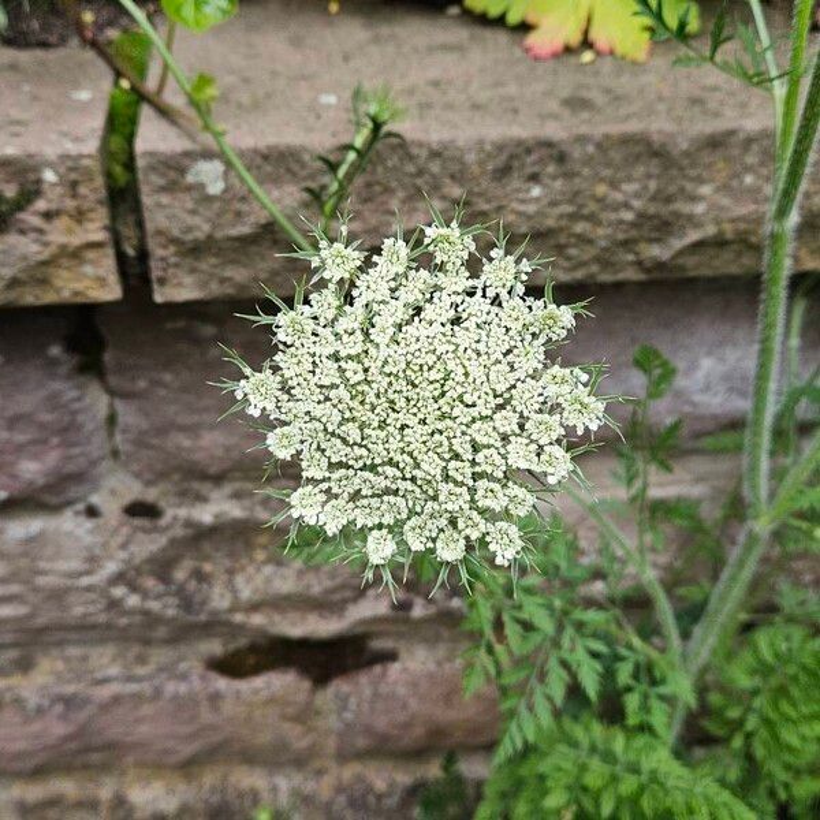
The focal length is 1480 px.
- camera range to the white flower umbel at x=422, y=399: 35.1 cm
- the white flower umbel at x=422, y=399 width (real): 8.1 cm
